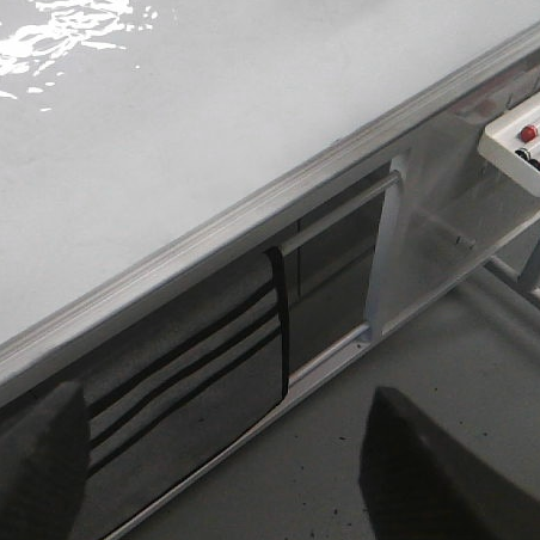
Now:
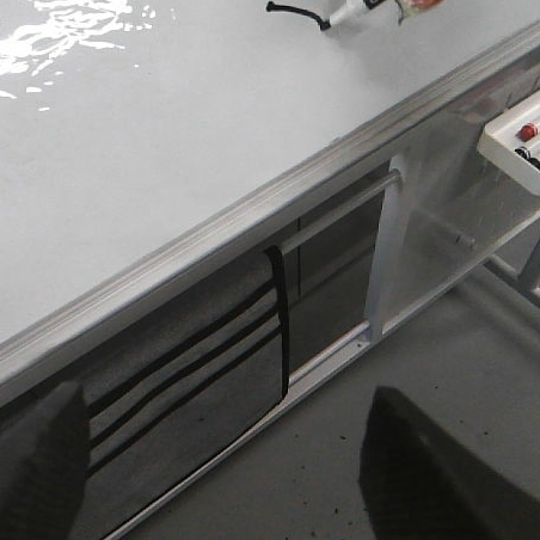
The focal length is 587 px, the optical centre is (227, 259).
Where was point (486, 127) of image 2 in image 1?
[487, 128]
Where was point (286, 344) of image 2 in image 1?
[285, 345]
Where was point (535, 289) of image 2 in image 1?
[535, 290]
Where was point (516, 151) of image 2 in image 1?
[517, 152]
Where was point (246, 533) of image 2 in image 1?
[246, 534]
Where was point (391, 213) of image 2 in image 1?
[391, 214]
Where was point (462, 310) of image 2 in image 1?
[462, 310]
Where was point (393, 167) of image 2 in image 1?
[394, 168]
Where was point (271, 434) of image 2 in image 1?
[271, 434]
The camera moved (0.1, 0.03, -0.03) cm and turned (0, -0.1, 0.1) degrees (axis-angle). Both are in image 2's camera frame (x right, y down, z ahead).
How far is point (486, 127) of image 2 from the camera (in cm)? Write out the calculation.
In image 1: (487, 128)
Lens distortion: small
Corrected for the turn = (487, 128) rotated by (0, 0.1, -0.1) degrees = (488, 127)
Disparity in x = 488 - 486 = 2 px, too small to triangulate
Estimated depth ≈ 55.8 cm
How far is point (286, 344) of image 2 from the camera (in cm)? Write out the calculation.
In image 1: (285, 345)
Lens distortion: small
Corrected for the turn = (285, 345) rotated by (0, 0.1, -0.1) degrees = (286, 345)
Disparity in y = 345 - 344 = 1 px, too small to triangulate
Estimated depth ≈ 58.2 cm
